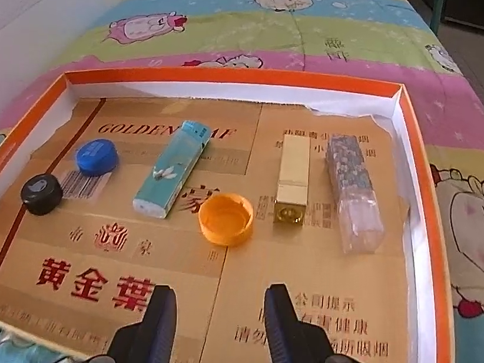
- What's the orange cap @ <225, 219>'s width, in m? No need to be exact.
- 0.03m
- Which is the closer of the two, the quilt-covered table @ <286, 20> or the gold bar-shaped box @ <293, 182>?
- The gold bar-shaped box
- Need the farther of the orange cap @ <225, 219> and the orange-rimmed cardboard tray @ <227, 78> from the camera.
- The orange-rimmed cardboard tray
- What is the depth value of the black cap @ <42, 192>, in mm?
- 223mm
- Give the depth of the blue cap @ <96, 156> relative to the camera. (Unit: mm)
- 241mm
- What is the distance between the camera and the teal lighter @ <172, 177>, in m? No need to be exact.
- 0.22m
